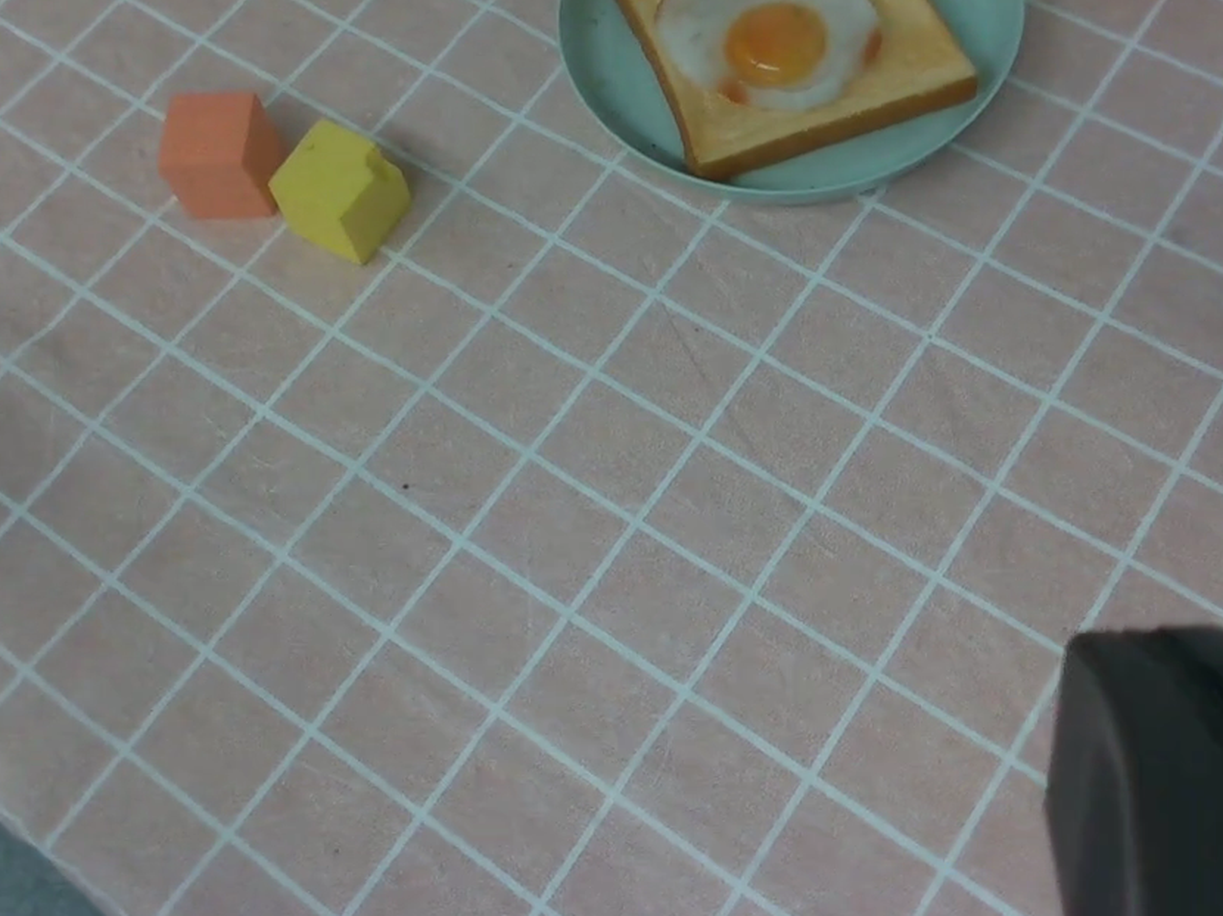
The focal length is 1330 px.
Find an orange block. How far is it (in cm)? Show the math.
Pixel: (220, 148)
Edge pixels: (221, 92), (221, 218)
Size in the image = 218 - 92 = 126 px
Physical size ≈ 5.0 cm
Depth = focal length · physical size / size in the image = 1330 · 5.0 / 126 = 52.8 cm
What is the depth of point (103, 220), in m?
0.554
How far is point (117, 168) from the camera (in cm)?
56.5
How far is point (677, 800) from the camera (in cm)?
43.0
